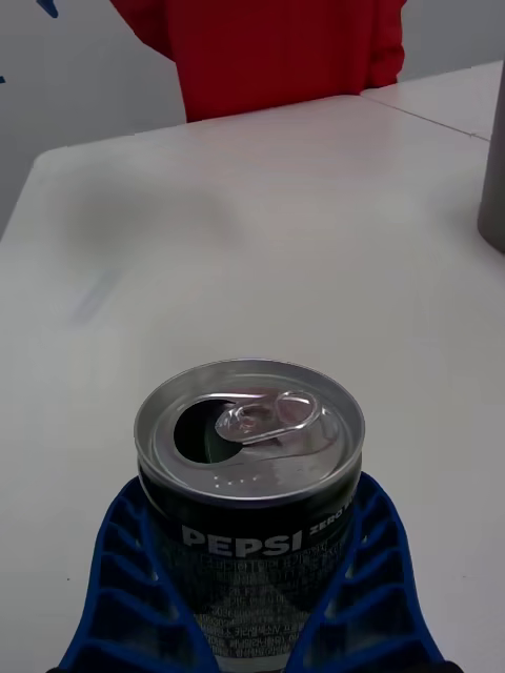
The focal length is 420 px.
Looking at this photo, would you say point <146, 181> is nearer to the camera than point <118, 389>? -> No.
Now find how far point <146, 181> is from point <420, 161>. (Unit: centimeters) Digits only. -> 33.7
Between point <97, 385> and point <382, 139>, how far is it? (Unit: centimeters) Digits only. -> 51.3
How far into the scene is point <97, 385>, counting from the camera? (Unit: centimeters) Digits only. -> 25.3
